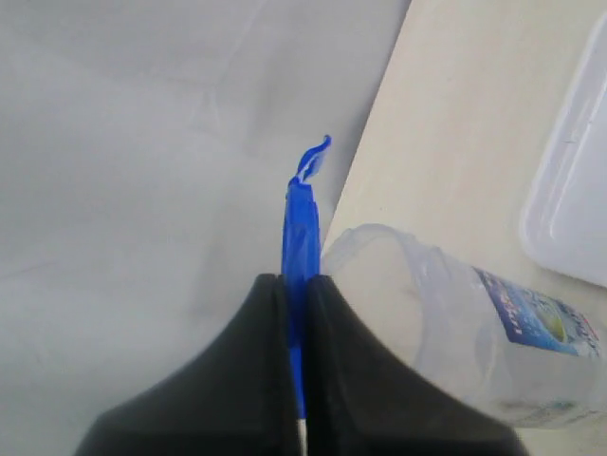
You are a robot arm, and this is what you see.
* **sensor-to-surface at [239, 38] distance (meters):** 0.454
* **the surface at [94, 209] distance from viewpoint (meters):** 0.417
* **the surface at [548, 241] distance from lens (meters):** 0.301
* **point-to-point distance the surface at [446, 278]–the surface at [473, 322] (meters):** 0.020
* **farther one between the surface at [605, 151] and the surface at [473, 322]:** surface at [605, 151]
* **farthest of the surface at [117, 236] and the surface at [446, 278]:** surface at [117, 236]
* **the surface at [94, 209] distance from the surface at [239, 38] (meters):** 0.209
